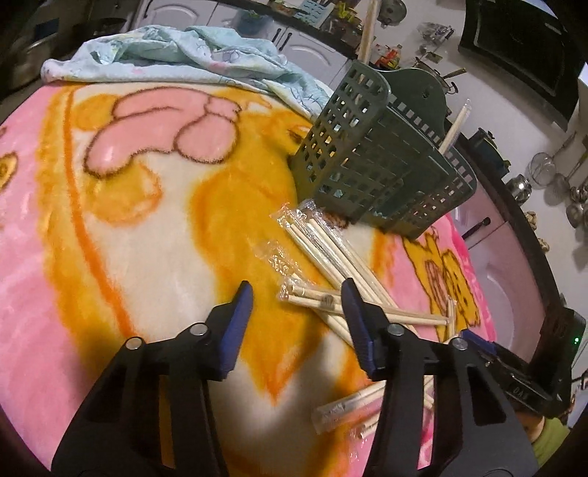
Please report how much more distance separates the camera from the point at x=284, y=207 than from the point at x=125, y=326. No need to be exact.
Approx. 4 inches
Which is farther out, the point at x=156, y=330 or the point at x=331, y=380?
The point at x=331, y=380
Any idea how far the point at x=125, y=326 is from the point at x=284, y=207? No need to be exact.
Approx. 5 inches
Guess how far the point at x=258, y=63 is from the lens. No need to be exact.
Approx. 10 inches
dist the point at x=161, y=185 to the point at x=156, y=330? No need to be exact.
Approx. 4 inches
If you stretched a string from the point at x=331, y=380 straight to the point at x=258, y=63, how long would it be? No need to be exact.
Approx. 15 inches
